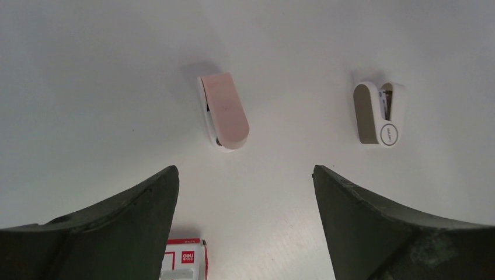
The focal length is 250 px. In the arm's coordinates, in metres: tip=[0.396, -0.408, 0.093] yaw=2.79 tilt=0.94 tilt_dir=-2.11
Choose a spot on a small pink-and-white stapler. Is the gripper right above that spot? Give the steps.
Small pink-and-white stapler: at (224, 111)
Going straight down, the gripper lands at: (225, 165)
Error right in the image ≈ -0.008 m
Error up in the image ≈ 0.041 m
Image right, in the arm's axes = (cos(yaw), sin(yaw)) = (cos(2.79), sin(2.79)) = (-0.939, 0.344)
Image up, in the arm's axes = (-sin(yaw), cos(yaw)) = (-0.344, -0.939)
Move = error right × image right + error up × image up = -0.008 × (-0.939, 0.344) + 0.041 × (-0.344, -0.939) = (-0.007, -0.041) m
Goal = tip + move = (0.396, -0.408) + (-0.007, -0.041) = (0.389, -0.449) m
Distance to move = √((-0.007)² + (-0.041)²) = 0.042 m
Lined up (within 0.02 m)? 0.042 ≥ 0.02, so no
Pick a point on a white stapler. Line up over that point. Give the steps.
White stapler: at (379, 114)
Going straight down, the gripper lands at: (225, 165)
Error right in the image ≈ 0.138 m
Error up in the image ≈ 0.046 m
Image right, in the arm's axes = (cos(yaw), sin(yaw)) = (cos(2.79), sin(2.79)) = (-0.939, 0.344)
Image up, in the arm's axes = (-sin(yaw), cos(yaw)) = (-0.344, -0.939)
Move = error right × image right + error up × image up = 0.138 × (-0.939, 0.344) + 0.046 × (-0.344, -0.939) = (-0.145, 0.004) m
Goal = tip + move = (0.396, -0.408) + (-0.145, 0.004) = (0.251, -0.404) m
Distance to move = √((-0.145)² + 0.004²) = 0.145 m
Lined up already (within 0.02 m)? 0.145 ≥ 0.02, so no
